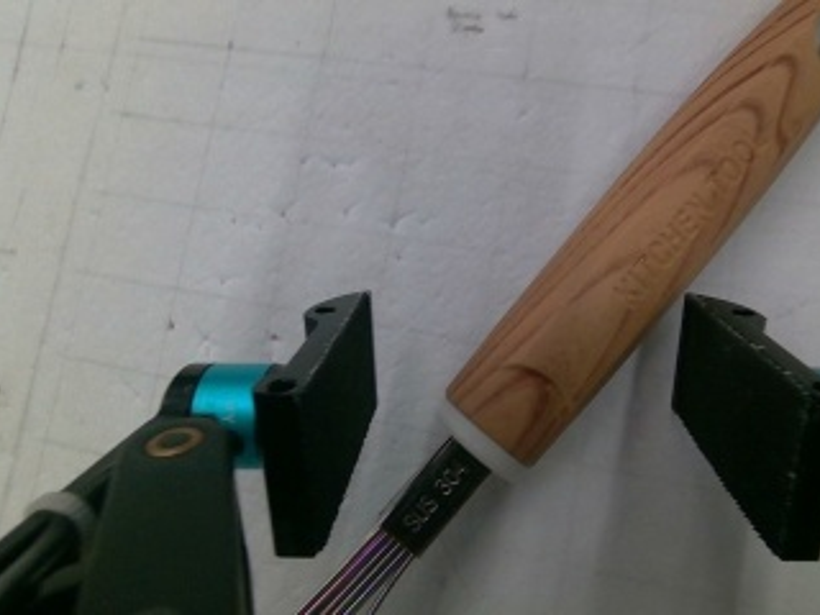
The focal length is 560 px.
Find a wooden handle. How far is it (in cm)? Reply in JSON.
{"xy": [657, 226], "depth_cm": 9.5}
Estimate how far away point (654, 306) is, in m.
0.097
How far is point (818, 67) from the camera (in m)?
0.099
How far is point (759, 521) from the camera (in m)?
0.073
